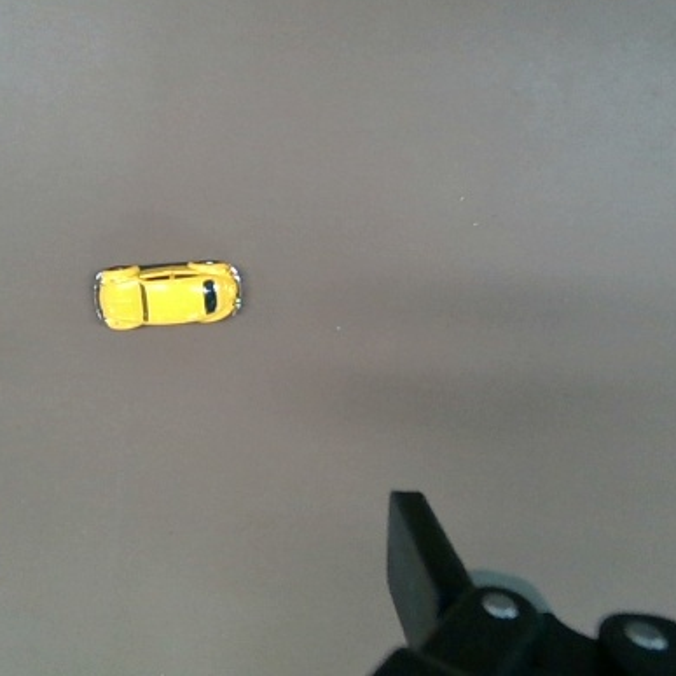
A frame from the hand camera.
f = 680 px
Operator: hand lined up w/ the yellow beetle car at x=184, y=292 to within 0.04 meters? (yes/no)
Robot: yes
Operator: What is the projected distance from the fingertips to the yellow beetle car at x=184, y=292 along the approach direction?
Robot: 33.5 centimeters forward.
